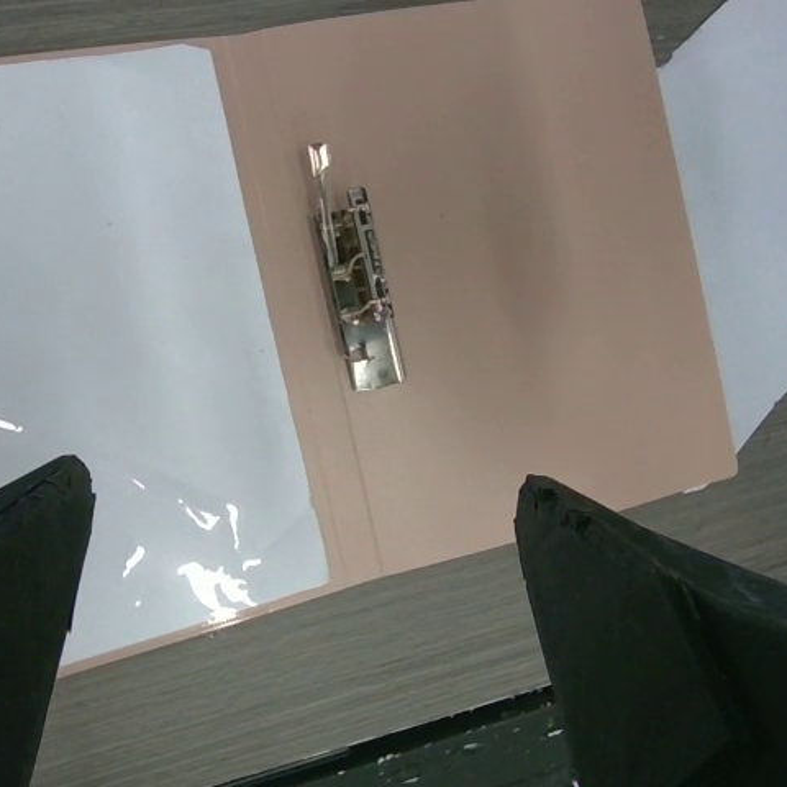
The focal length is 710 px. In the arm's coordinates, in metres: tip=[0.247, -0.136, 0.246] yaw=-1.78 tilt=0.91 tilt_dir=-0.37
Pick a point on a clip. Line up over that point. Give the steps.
Clip: at (356, 279)
Where the gripper would land: (222, 436)
Gap right in the picture ≈ 0.071 m
Gap up in the picture ≈ 0.086 m
Picture right, in the arm's axes = (cos(yaw), sin(yaw)) = (cos(-1.78), sin(-1.78)) = (-0.208, -0.978)
Picture up, in the arm's axes = (-sin(yaw), cos(yaw)) = (0.978, -0.208)
Move = gap right × picture right + gap up × picture up = 0.071 × (-0.208, -0.978) + 0.086 × (0.978, -0.208) = (0.069, -0.087) m
Goal = tip + move = (0.247, -0.136) + (0.069, -0.087) = (0.316, -0.223) m
Distance to move = √(0.069² + (-0.087)²) = 0.111 m
Lined up before the move (within 0.02 m)? 0.111 ≥ 0.02, so no
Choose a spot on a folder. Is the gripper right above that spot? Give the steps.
Folder: at (471, 115)
Where the gripper would land: (222, 436)
Gap right in the picture ≈ 0.141 m
Gap up in the picture ≈ 0.184 m
Picture right, in the arm's axes = (cos(yaw), sin(yaw)) = (cos(-1.78), sin(-1.78)) = (-0.208, -0.978)
Picture up, in the arm's axes = (-sin(yaw), cos(yaw)) = (0.978, -0.208)
Move = gap right × picture right + gap up × picture up = 0.141 × (-0.208, -0.978) + 0.184 × (0.978, -0.208) = (0.151, -0.176) m
Goal = tip + move = (0.247, -0.136) + (0.151, -0.176) = (0.398, -0.312) m
Distance to move = √(0.151² + (-0.176)²) = 0.232 m
Lined up (within 0.02 m)? 0.232 ≥ 0.02, so no
